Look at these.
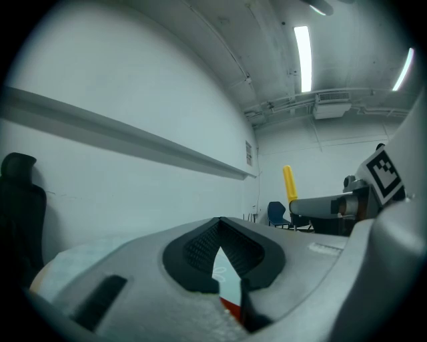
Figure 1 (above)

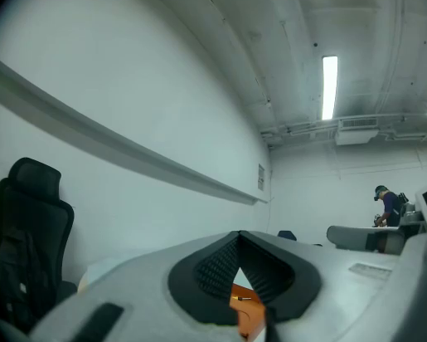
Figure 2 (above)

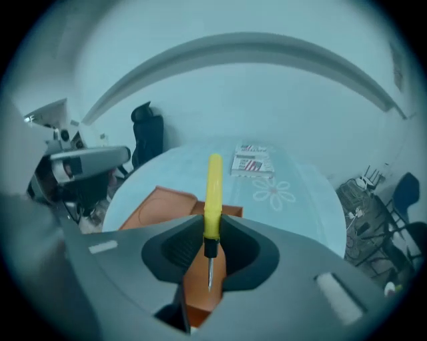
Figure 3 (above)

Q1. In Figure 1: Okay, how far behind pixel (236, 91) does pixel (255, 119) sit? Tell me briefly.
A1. About 0.79 m further away.

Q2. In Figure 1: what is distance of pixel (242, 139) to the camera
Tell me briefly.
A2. Somewhere near 2.01 m.

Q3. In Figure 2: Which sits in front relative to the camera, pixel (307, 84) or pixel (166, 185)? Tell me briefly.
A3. Looks like pixel (166, 185).

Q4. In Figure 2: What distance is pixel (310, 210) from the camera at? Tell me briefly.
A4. Roughly 2.24 m.

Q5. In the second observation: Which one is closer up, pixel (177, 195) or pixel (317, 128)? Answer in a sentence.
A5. Pixel (177, 195) is closest.

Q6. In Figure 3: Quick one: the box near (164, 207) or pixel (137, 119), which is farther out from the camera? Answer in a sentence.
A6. That's pixel (137, 119).

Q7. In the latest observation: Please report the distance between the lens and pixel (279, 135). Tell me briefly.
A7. Approximately 0.73 m.

